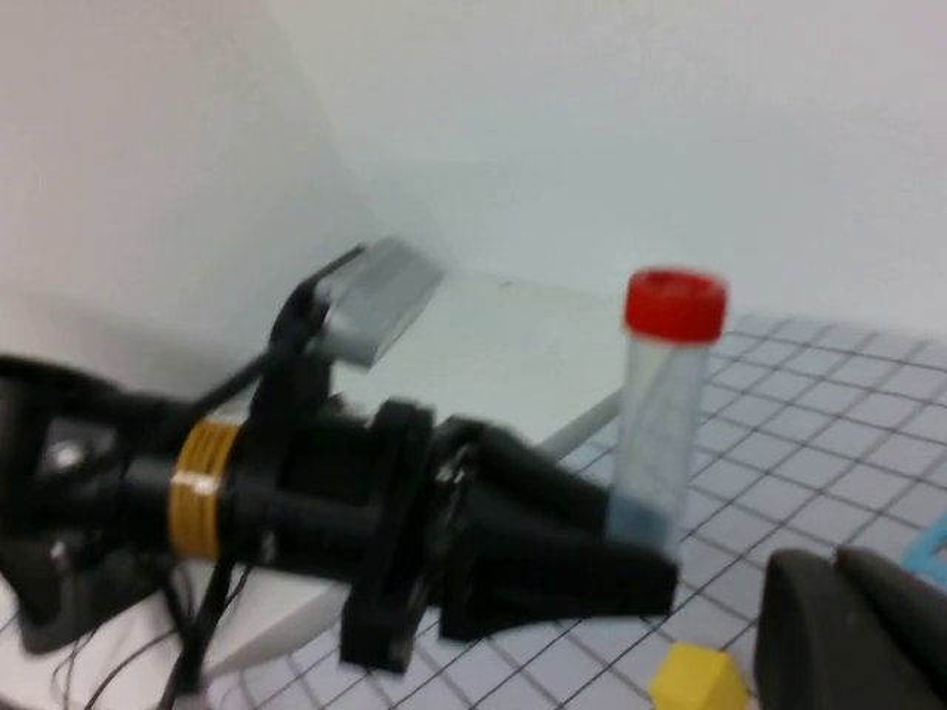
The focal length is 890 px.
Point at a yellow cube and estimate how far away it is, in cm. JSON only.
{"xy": [697, 676], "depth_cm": 47.6}
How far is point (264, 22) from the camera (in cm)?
135.2
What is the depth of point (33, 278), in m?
1.30
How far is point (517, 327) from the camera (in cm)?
107.9
